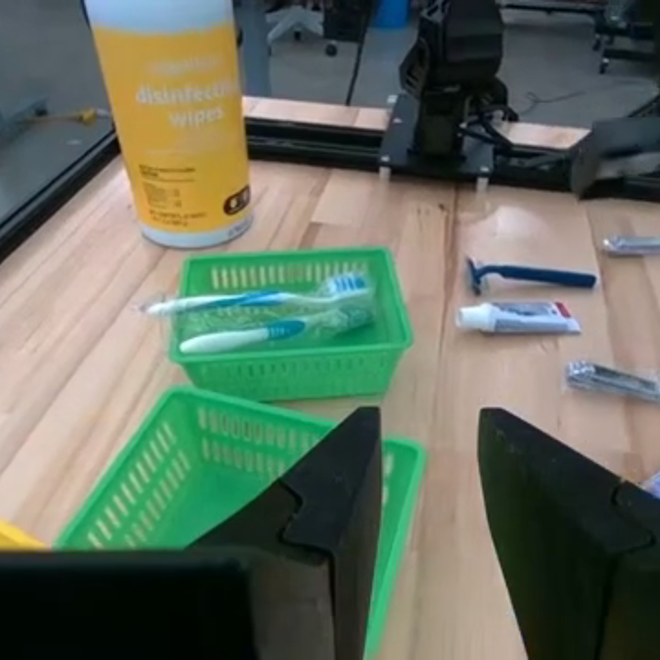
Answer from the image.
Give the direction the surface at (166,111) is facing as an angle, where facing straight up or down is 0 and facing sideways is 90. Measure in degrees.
89

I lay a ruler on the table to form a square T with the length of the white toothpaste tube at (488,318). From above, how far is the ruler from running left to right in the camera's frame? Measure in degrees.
87

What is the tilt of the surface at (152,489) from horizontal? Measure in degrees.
79

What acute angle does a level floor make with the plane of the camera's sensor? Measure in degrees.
48

